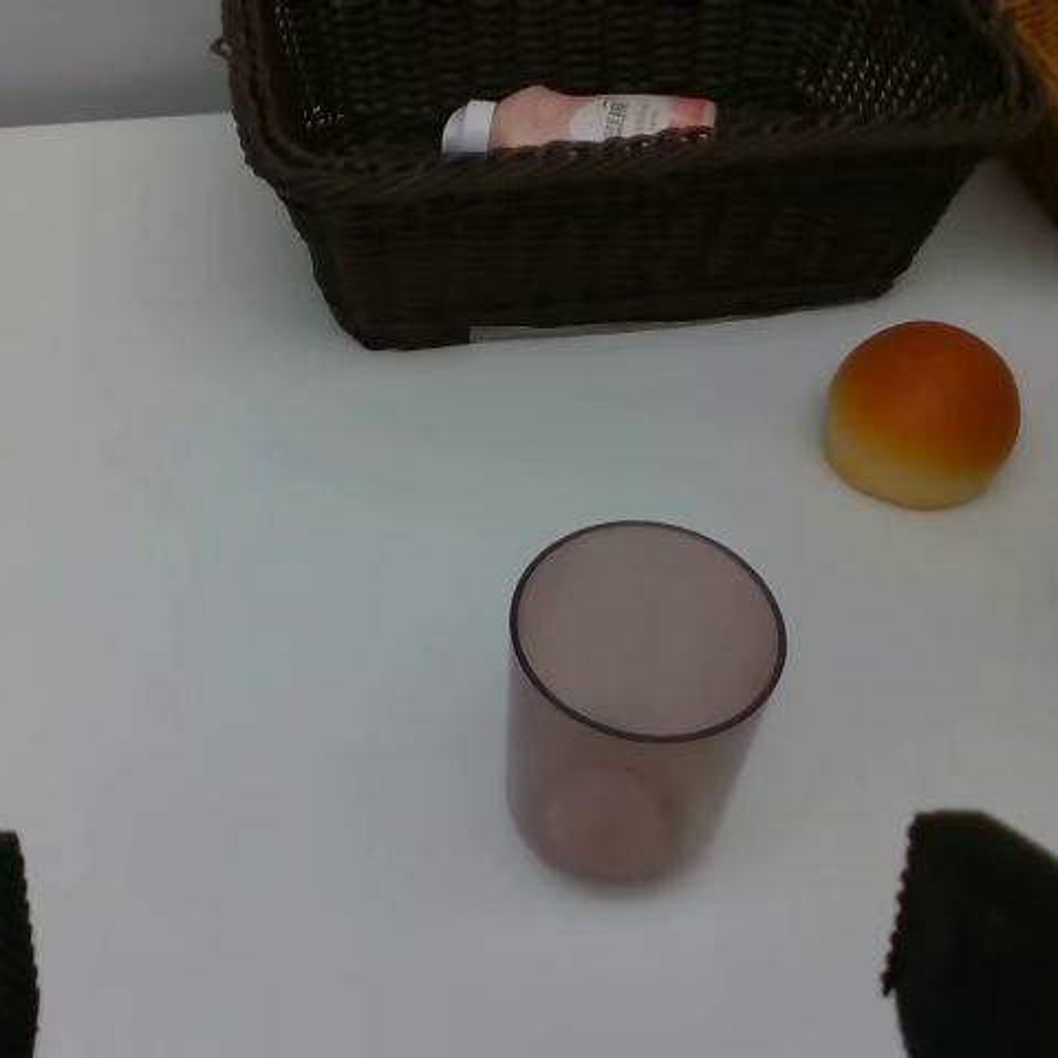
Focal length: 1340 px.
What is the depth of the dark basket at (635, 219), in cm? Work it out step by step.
True size: about 25.4 cm
Edges: (256, 175), (970, 175)
Size in the image = 970 - 256 = 714 px
Distance from the camera = focal length * true size / size in the image = 1340 * 25.4 / 714 = 47.7 cm
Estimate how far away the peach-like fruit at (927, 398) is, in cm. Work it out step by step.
True size: about 6.4 cm
Edges: (892, 504), (952, 326)
Size in the image = sqrt((952 - 892)^2 + (504 - 326)^2) = 188 px
Distance from the camera = focal length * true size / size in the image = 1340 * 6.4 / 188 = 45.6 cm
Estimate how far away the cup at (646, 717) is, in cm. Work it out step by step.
True size: about 10.3 cm
Edges: (643, 885), (650, 523)
Size in the image = sqrt((650 - 643)^2 + (885 - 523)^2) = 362 px
Distance from the camera = focal length * true size / size in the image = 1340 * 10.3 / 362 = 38.1 cm
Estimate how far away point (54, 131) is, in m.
0.64
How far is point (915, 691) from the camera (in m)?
0.43
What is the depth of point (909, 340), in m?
0.47
